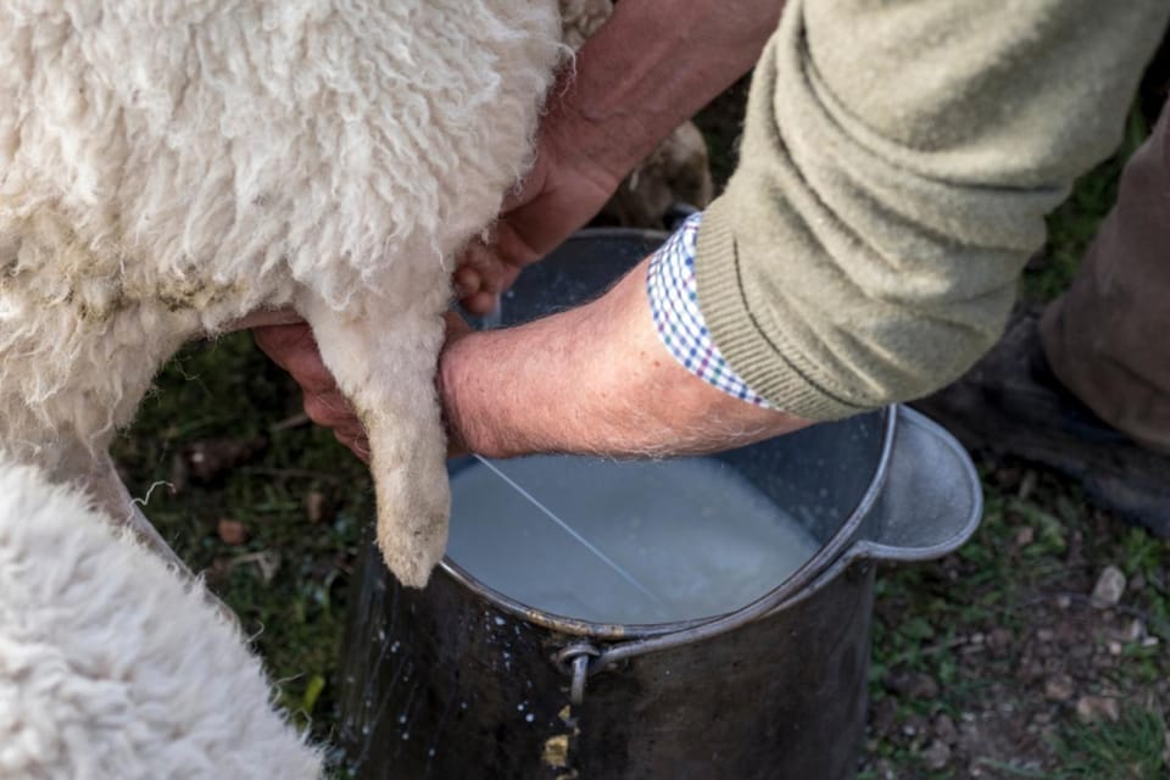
### Estimate the camera's range to the ribbed sweater cuff near (x=746, y=333). Answer in a sentence.
I'd say 38.4 inches.

### Estimate the camera's range to the spot at (x=293, y=232). Answer in a sentence.
I'd say 41.1 inches.

### Estimate the camera's range to the checkered shirt cuff near (x=687, y=313). Answer in a sentence.
I'd say 40.0 inches.

### Estimate the camera's range to the bucket rim. Answer in a sentence.
I'd say 47.9 inches.

### Estimate the camera's range to the spot at (x=765, y=228). Answer in a sentence.
I'd say 37.2 inches.

### Estimate the camera's range to the spot at (x=651, y=66). Answer in a sentence.
I'd say 49.9 inches.

